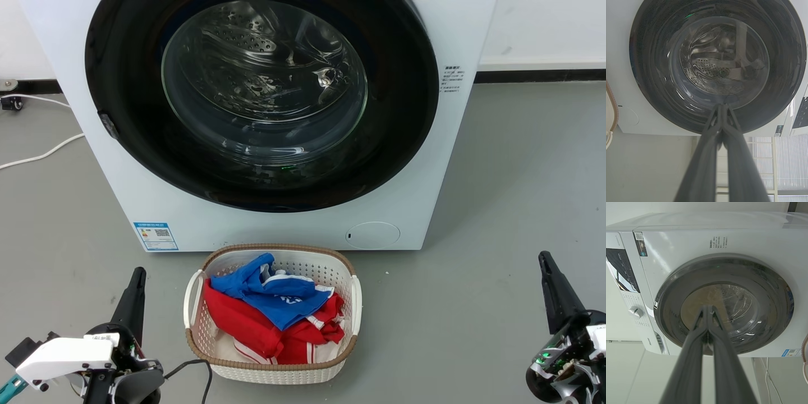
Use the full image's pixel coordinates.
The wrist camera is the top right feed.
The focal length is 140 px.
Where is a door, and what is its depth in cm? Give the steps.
Location: (646, 71)
Edge pixels: (631, 66), (805, 66)
Size in the image = 805 - 631 = 174 px
True size ~ 49.0 cm
Distance = focal length * true size / size in the image = 140 * 49.0 / 174 = 39.4 cm
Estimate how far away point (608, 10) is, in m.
0.351
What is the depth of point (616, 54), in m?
0.413
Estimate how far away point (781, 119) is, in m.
0.534
